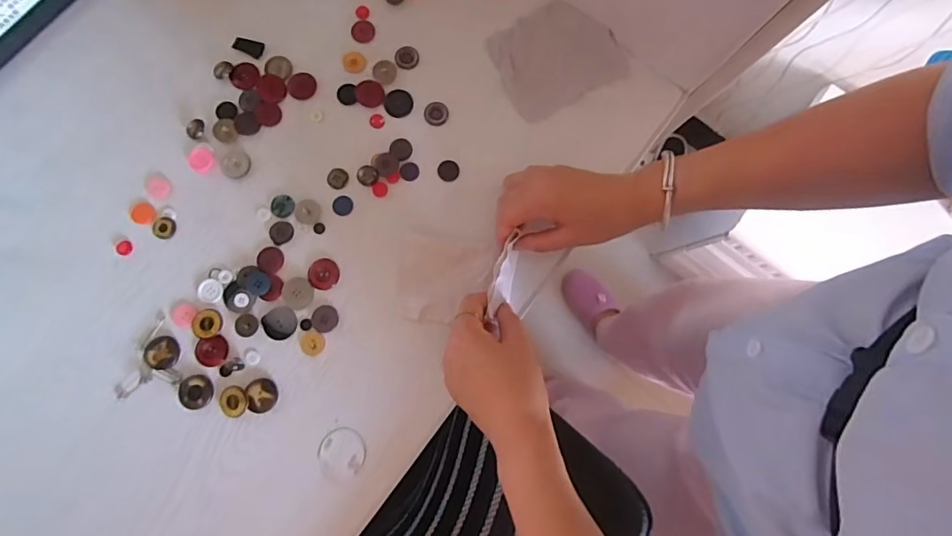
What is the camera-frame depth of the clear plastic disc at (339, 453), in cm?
43.8
